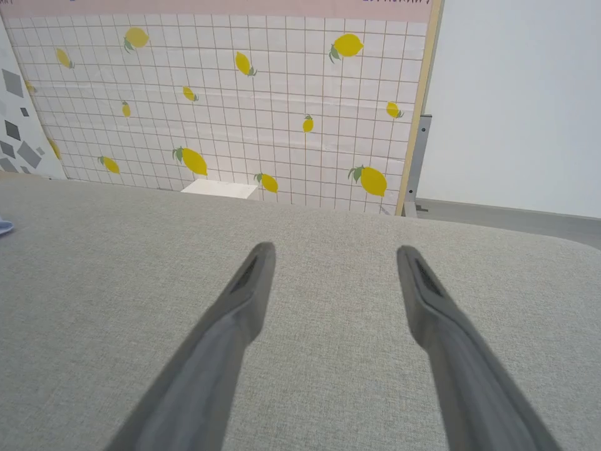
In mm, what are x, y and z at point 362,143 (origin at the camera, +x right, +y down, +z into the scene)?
(171, -225, 832)

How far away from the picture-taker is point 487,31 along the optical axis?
2.504 ft

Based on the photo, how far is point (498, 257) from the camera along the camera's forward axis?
0.353 m

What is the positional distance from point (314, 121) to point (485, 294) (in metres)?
0.665

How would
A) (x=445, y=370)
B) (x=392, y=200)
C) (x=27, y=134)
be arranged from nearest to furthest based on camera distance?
(x=445, y=370) < (x=392, y=200) < (x=27, y=134)

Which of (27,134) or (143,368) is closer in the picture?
(143,368)

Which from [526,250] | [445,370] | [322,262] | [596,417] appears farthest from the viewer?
[526,250]

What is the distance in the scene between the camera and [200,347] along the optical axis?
66 mm

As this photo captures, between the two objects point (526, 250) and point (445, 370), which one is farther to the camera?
point (526, 250)

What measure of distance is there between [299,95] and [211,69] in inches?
9.75

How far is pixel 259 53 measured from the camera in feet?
2.573

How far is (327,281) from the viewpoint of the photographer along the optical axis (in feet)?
0.994

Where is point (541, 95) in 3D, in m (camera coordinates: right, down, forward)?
(0.683, -0.369, 0.801)

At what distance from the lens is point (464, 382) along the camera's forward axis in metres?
0.060

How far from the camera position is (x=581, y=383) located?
0.216 m

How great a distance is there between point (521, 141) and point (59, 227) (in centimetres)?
111.0

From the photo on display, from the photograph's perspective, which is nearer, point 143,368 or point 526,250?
point 143,368

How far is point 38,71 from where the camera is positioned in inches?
38.32

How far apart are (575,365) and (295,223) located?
312 millimetres

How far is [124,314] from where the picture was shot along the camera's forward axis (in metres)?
0.273

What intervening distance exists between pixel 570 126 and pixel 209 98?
104.5 centimetres

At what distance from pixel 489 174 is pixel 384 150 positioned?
1.329 feet

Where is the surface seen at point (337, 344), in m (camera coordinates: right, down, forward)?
(0.030, 0.095, 0.242)
